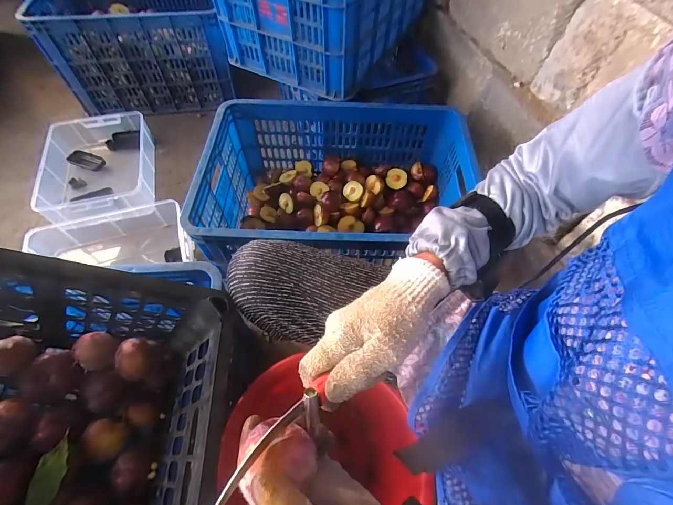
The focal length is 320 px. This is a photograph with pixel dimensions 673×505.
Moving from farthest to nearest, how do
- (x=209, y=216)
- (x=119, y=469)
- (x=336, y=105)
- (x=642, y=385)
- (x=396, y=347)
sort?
(x=336, y=105)
(x=209, y=216)
(x=119, y=469)
(x=396, y=347)
(x=642, y=385)

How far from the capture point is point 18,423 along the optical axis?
15.37 inches

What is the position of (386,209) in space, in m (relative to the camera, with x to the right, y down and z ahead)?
(0.127, -0.110, 0.809)

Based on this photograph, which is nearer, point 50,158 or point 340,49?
point 340,49

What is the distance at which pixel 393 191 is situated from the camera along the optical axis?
798mm

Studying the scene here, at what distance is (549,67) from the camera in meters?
0.619

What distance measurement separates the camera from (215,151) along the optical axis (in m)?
0.658

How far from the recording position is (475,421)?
296 millimetres

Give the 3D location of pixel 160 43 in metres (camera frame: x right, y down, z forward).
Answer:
(-0.543, -0.647, 0.984)

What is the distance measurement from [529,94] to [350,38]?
40.1 centimetres

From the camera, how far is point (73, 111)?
1.139 meters

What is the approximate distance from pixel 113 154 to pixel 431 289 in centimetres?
119.3

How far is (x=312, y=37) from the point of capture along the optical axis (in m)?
0.654

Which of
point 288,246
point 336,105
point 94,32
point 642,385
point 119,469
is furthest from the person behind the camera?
point 94,32

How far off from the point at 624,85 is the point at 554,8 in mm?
537

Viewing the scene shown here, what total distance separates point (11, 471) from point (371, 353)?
0.473 meters

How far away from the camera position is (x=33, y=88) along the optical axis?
4.021ft

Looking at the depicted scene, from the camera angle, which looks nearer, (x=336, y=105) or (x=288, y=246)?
(x=288, y=246)

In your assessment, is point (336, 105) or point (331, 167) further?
point (331, 167)

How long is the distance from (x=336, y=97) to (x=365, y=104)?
72 millimetres

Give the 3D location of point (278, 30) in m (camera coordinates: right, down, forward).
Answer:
(-0.124, -0.477, 0.683)

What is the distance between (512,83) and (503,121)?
0.083 m

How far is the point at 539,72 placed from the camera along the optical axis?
638mm
